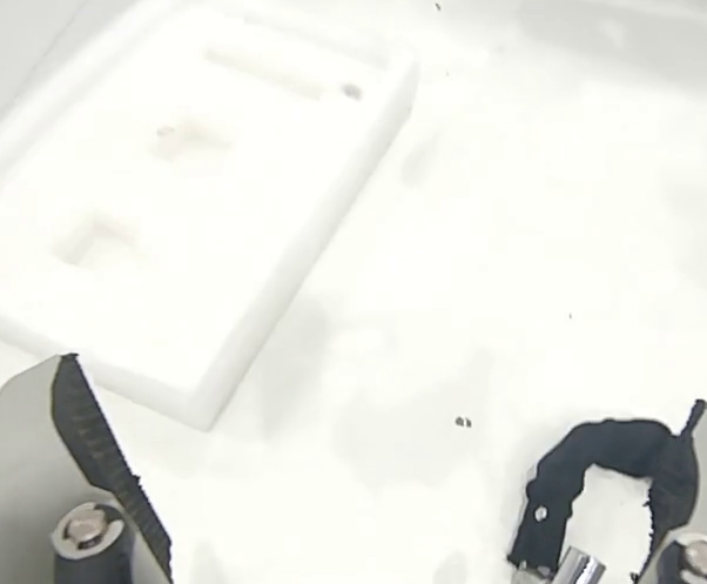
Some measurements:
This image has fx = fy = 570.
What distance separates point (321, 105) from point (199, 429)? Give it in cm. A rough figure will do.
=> 23 cm
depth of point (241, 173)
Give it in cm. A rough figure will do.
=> 36 cm
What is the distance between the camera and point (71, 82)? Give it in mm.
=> 393 mm
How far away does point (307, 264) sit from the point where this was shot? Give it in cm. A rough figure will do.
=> 36 cm
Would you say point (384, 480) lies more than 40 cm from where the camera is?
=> No
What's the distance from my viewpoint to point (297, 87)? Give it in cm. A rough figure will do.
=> 41 cm
